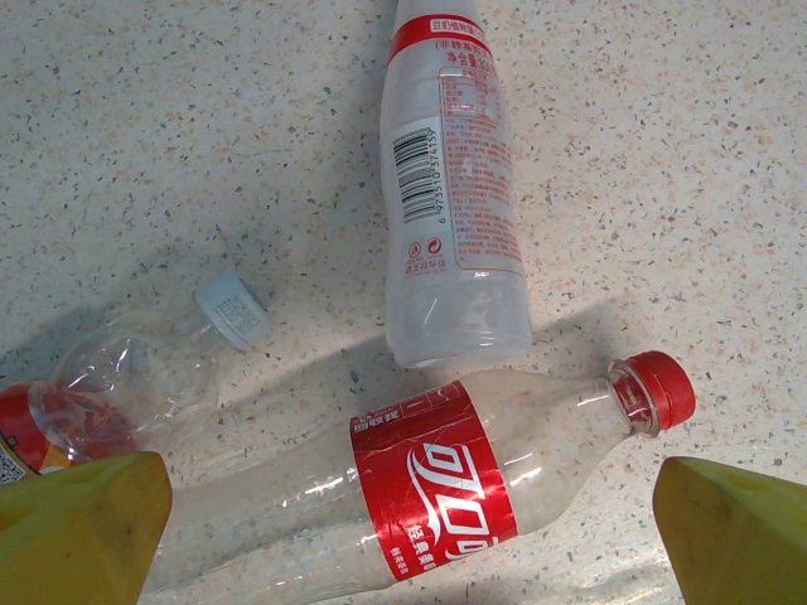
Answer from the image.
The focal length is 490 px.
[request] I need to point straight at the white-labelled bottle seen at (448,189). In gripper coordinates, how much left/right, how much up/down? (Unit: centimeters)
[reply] 1.3 right, 2.8 up
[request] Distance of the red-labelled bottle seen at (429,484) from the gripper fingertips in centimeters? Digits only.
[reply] 7.2
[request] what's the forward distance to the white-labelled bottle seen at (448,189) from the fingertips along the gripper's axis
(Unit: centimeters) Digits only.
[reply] 11.0
